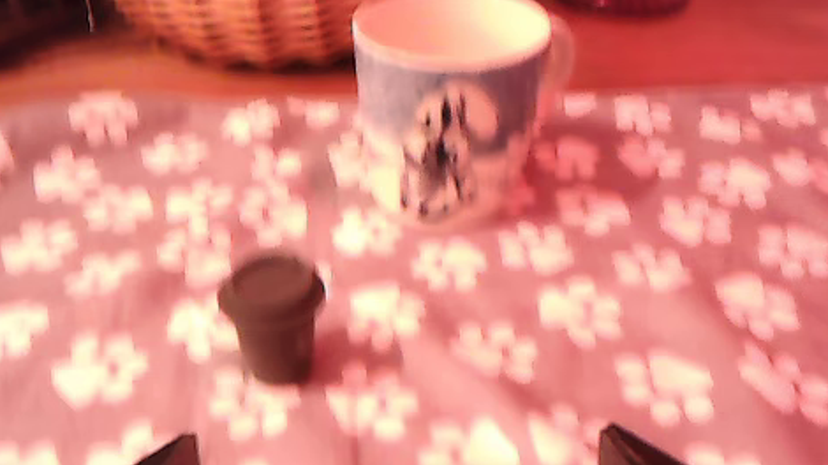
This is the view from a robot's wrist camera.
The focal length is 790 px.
Input: To pan the camera from the cup located at x=455, y=95 toward the capsule located at x=272, y=314, which way should it turn, left or right?
A. right
B. left
Output: B.
Input: A lid slides in horizontally and hides the capsule located at x=272, y=314 only after hiding the cup located at x=455, y=95. From which side of the image does it enter: left or right?
A. right
B. left
Output: A.
Input: Suppose a haze effect is added that grows stronger toward the top of the picture; which of the cup located at x=455, y=95 or the capsule located at x=272, y=314 looks hazier?
A. the capsule
B. the cup
Output: B.
